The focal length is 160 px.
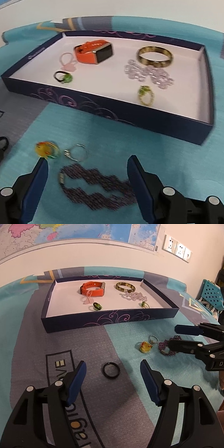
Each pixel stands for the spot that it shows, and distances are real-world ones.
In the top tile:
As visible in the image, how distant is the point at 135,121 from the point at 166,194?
9.5 cm

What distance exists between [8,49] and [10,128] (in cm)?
38.4

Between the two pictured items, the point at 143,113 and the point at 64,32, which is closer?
the point at 143,113

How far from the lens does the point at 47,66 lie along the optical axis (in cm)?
27.3

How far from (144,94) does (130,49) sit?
0.13m

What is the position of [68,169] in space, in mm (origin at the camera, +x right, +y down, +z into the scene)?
(-38, 52, 137)

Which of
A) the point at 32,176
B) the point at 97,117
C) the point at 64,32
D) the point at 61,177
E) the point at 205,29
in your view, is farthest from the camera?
the point at 64,32

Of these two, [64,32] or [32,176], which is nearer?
[32,176]

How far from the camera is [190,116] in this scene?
6.73 inches

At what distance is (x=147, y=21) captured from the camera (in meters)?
0.31

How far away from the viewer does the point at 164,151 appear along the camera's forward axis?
0.14 m

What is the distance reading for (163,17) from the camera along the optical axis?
0.31m

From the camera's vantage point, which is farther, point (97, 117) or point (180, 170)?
point (97, 117)

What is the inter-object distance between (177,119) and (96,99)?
8.0 centimetres

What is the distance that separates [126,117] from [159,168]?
0.194 feet

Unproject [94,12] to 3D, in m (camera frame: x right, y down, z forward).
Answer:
(-0.035, -0.251, 0.353)

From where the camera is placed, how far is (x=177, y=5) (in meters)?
0.27

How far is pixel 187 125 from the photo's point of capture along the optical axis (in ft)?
0.44

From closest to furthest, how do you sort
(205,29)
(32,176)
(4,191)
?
(4,191)
(32,176)
(205,29)

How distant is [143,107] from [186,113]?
6.6 centimetres

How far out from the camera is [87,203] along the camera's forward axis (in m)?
0.12

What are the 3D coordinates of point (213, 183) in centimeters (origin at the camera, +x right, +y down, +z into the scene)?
(9.4, 6.1, 11.6)

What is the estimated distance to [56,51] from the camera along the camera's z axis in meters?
0.31
